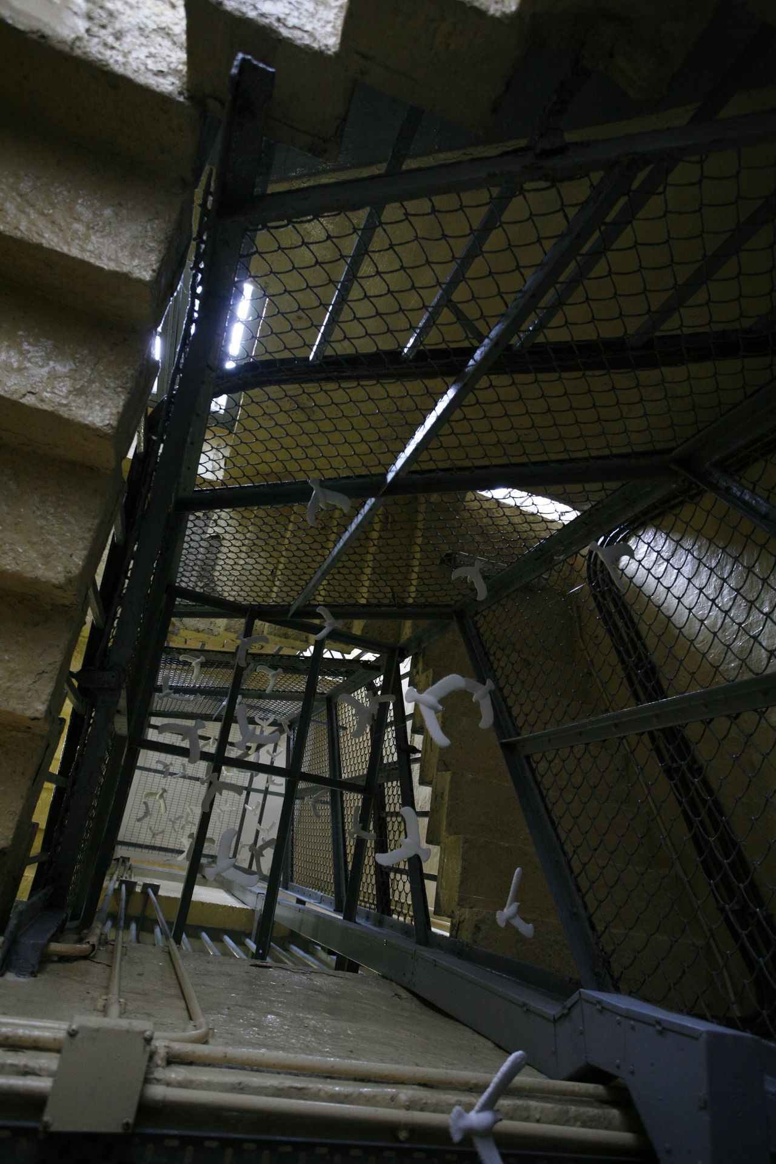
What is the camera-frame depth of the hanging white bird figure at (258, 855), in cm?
439.5
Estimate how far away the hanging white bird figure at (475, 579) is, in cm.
303.1
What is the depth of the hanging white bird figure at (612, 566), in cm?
267.6
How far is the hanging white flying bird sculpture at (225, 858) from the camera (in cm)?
325.4
